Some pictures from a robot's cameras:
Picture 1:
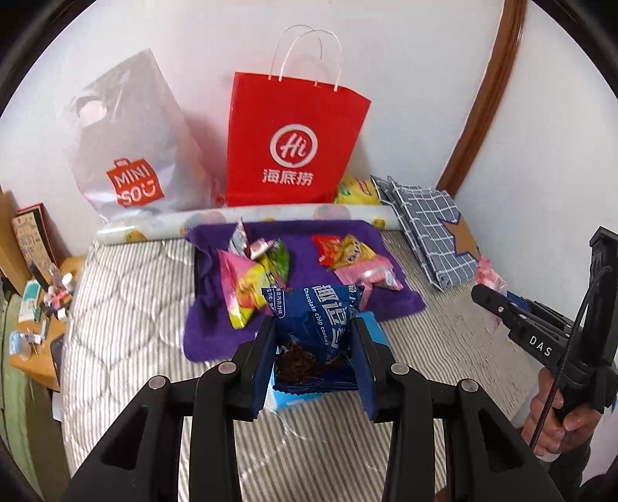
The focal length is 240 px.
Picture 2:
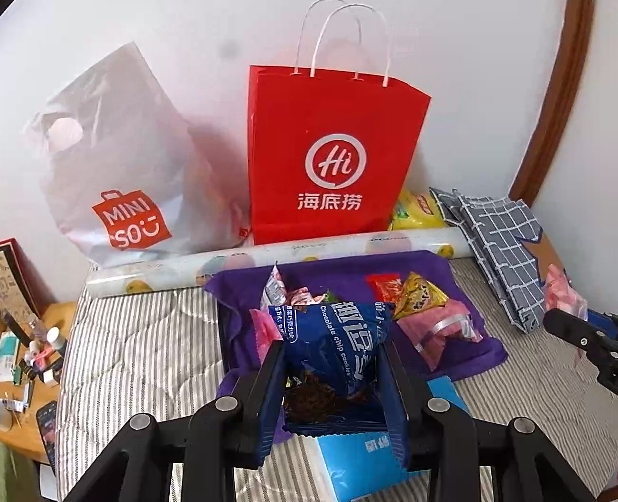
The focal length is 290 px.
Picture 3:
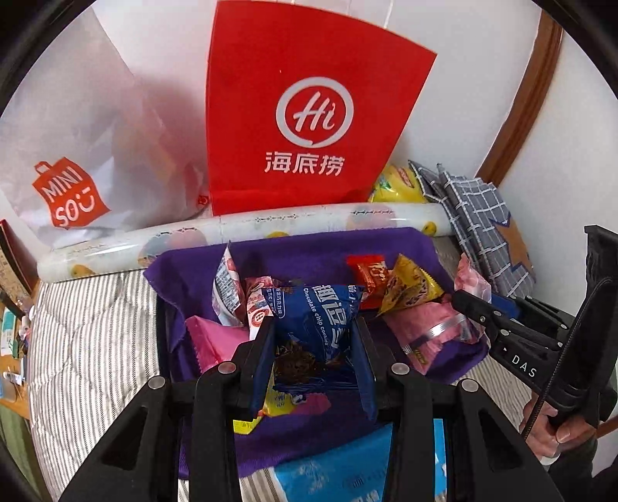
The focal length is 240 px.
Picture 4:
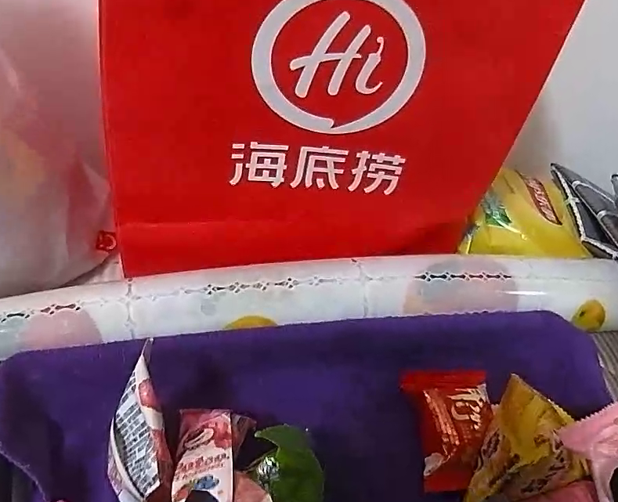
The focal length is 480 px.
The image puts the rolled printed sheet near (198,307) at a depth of 0.23 m.
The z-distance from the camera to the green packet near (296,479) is 0.16 m.
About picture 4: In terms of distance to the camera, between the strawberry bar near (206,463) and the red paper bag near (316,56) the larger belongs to the red paper bag.
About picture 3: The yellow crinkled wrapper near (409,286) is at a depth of 0.21 m.
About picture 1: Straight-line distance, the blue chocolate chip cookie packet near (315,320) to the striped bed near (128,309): 0.32 m.
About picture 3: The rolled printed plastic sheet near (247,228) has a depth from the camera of 0.24 m.
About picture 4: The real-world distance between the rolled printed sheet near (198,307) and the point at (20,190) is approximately 0.12 m.
